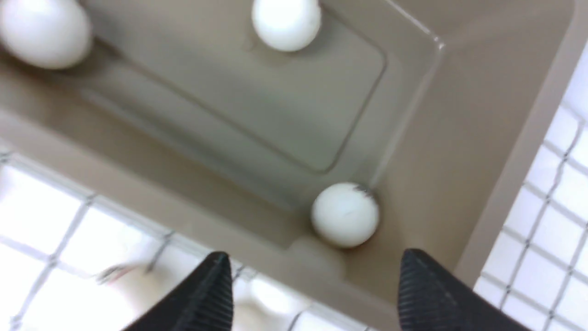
Query: What depth does the camera see the plain ball at x=346, y=214 at (m)? Reply in plain English.
Result: About 0.242 meters from the camera.
Query: How wide is the plain ball at x=346, y=214, so I know how far to open the claw (m)? Reply in plain English.
Result: Probably around 0.040 meters.
